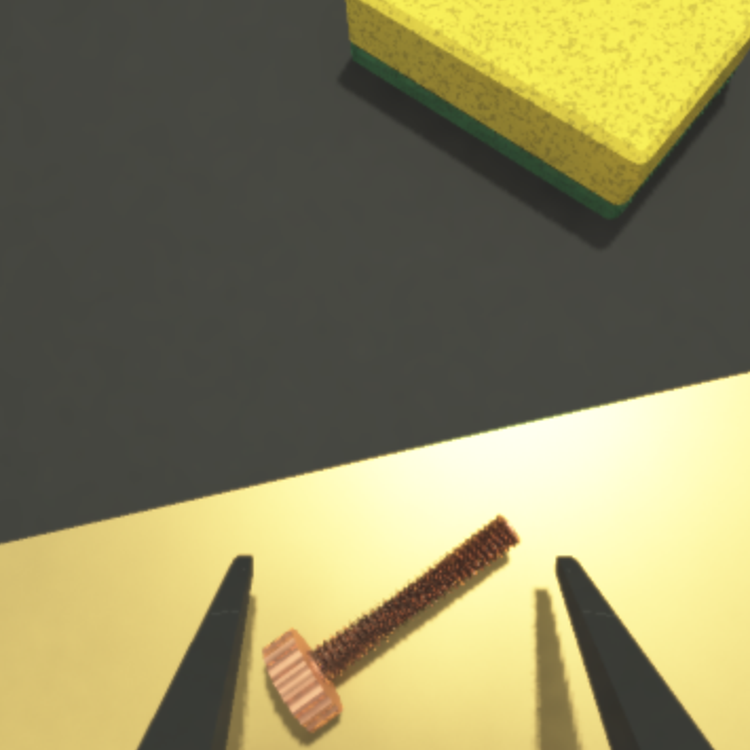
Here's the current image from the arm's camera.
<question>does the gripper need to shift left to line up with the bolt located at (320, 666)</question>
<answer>Yes.</answer>
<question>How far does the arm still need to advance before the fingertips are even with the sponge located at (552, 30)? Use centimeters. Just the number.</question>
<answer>7.8</answer>
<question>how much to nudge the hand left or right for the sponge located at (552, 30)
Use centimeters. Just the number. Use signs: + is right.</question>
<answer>+3.7</answer>
